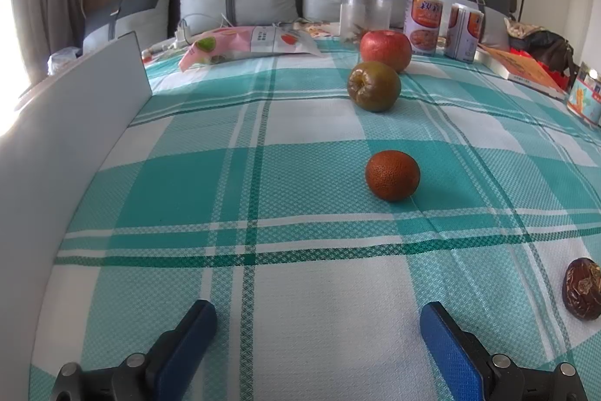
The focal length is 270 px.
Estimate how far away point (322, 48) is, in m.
0.353
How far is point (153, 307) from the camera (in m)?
0.110
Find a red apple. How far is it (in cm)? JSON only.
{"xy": [385, 45], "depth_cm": 25.4}
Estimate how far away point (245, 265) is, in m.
0.126
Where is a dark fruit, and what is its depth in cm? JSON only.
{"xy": [393, 175], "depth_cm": 13.5}
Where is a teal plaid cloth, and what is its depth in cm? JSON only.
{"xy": [231, 195], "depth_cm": 15.4}
